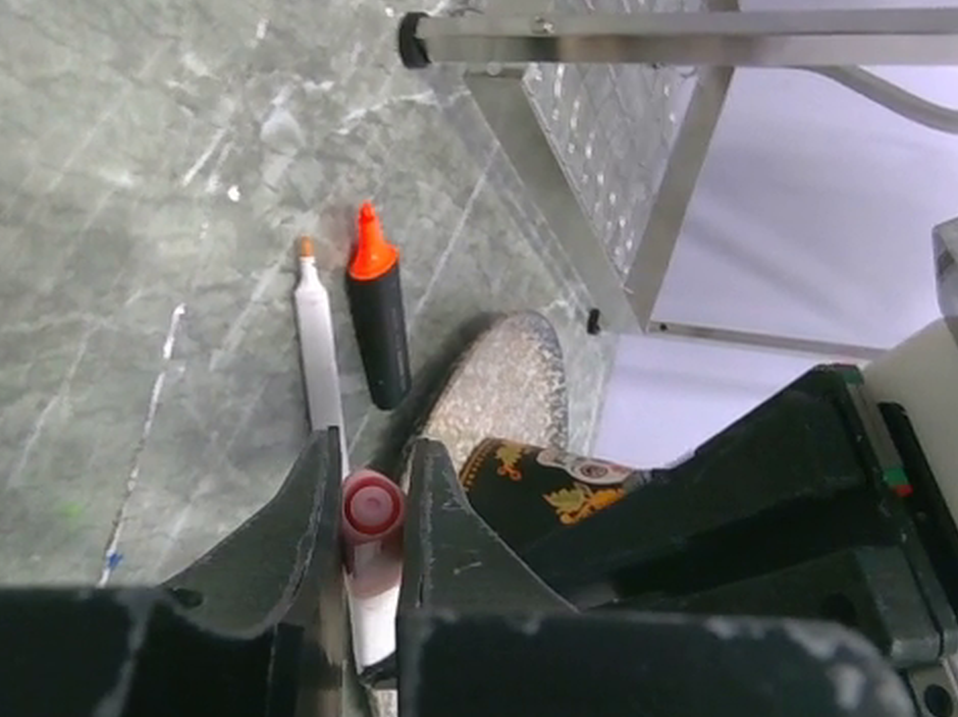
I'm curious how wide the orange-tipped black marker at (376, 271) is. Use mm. 23 millimetres.
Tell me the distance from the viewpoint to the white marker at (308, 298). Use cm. 30.5 centimetres.
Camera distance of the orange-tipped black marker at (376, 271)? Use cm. 33.2 centimetres.
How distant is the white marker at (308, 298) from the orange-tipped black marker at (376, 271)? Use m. 0.039 metres.
